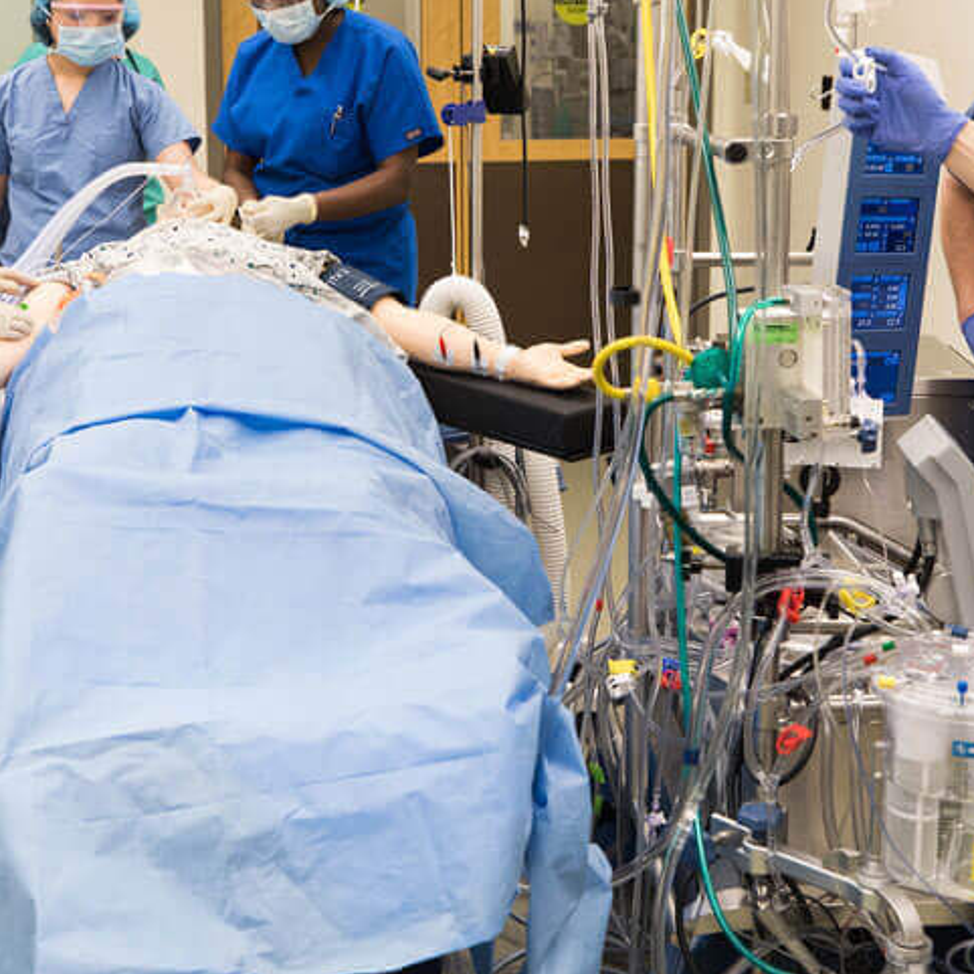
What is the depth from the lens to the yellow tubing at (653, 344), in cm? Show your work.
Opposite edges: (592, 360), (689, 363)
Actual span across the line of sight ~ 10.1 cm
Span in the image = sqrt((689 - 592)**2 + (363 - 360)**2) = 97 px
Focal length ~ 1800 px
Distance = focal length * actual span / span in the image = 1800 * 10.1 / 97 = 187.4 cm
